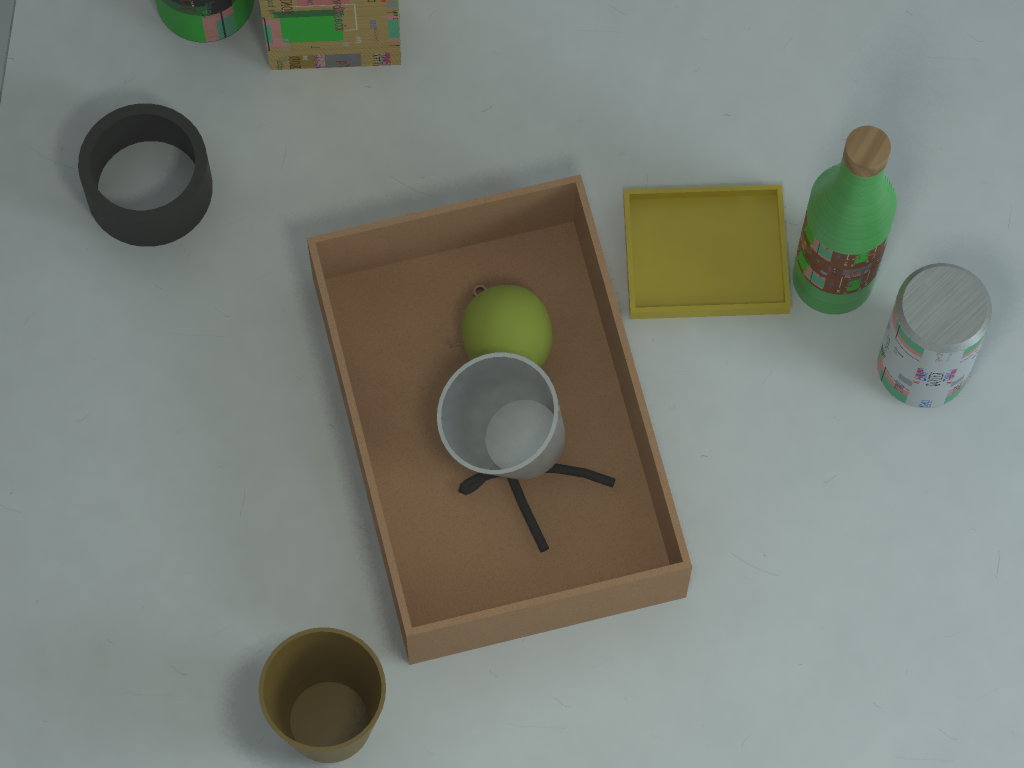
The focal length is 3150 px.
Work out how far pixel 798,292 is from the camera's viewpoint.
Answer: Roughly 229 cm.
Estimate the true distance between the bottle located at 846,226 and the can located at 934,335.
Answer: Roughly 10 cm.
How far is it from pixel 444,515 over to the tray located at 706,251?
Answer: Roughly 28 cm.
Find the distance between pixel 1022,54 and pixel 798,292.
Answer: Roughly 26 cm.
